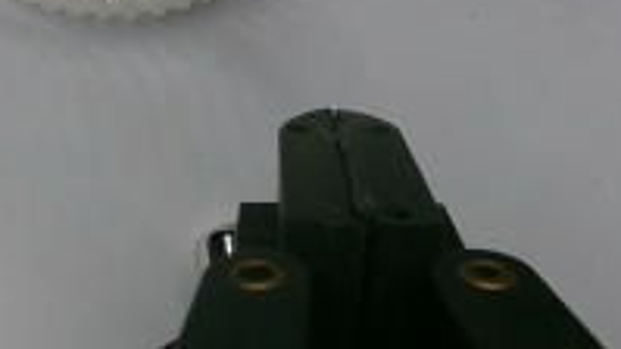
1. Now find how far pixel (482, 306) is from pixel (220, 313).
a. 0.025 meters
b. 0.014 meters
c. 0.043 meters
a
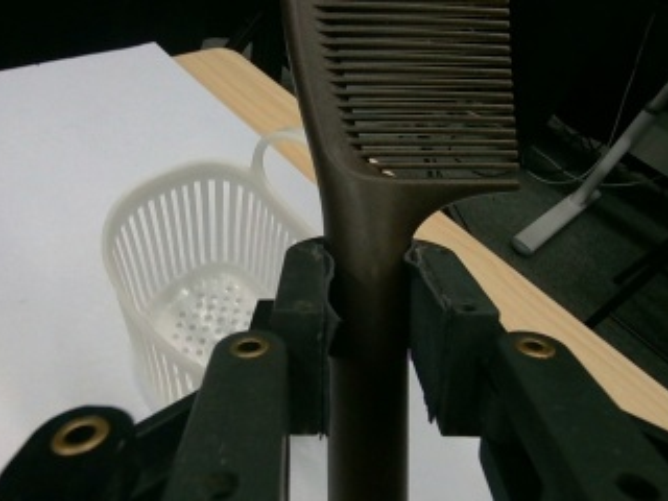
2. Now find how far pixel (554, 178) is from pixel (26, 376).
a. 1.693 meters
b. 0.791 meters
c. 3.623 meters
a
